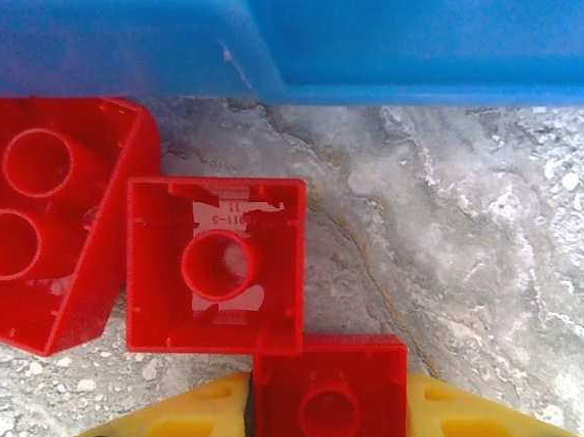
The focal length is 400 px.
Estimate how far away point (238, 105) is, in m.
0.094
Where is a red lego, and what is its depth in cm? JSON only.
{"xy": [217, 253], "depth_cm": 8.3}
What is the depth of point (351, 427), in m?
0.080
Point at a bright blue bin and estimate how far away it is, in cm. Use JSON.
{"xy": [301, 51], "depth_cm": 5.7}
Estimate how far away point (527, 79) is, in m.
0.067
